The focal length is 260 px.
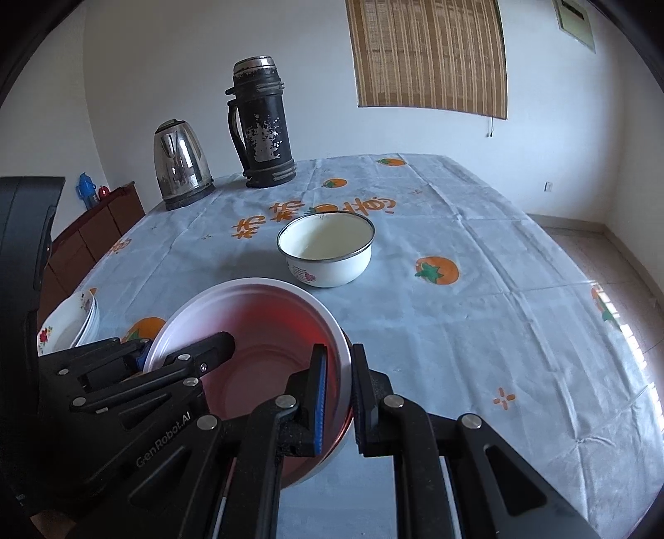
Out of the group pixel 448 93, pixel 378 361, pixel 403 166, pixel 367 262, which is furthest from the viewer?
pixel 448 93

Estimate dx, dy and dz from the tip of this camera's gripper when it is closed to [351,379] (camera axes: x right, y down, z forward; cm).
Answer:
(0.6, 0.2, -3.0)

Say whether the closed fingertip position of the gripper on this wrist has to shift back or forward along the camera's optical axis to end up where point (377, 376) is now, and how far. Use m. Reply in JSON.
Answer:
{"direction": "back", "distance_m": 0.033}

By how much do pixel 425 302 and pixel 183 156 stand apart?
0.671 m

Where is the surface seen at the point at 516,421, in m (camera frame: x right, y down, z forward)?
(0.140, 0.105, 0.138)

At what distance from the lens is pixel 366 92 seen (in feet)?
4.588

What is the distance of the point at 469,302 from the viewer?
0.237 meters

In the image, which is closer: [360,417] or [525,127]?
[360,417]

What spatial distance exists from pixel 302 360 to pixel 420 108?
1.947 m

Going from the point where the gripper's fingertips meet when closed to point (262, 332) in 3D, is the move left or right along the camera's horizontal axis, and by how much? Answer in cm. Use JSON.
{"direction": "left", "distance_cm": 4.7}

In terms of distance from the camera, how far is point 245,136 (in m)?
0.504

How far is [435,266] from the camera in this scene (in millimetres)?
286

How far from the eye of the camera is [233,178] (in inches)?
27.47

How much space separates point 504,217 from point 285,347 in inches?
16.63

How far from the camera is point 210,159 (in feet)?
5.557

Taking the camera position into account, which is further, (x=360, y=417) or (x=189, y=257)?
(x=189, y=257)

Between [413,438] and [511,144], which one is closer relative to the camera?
[413,438]

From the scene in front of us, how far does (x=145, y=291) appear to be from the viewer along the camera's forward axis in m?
0.309

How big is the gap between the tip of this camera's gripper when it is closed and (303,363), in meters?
0.032

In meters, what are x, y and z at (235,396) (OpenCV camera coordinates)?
(-0.066, 0.074, 0.149)

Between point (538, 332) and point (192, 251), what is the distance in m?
0.492

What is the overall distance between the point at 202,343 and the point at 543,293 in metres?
0.341

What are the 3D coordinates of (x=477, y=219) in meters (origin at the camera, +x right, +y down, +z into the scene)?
(0.238, -0.110, 0.367)

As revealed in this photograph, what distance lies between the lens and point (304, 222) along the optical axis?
304 millimetres

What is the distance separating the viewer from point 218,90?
51.85 inches

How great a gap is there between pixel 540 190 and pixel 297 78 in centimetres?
224.4

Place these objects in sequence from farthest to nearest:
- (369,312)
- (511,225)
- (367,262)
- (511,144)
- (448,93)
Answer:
(511,144), (448,93), (511,225), (367,262), (369,312)
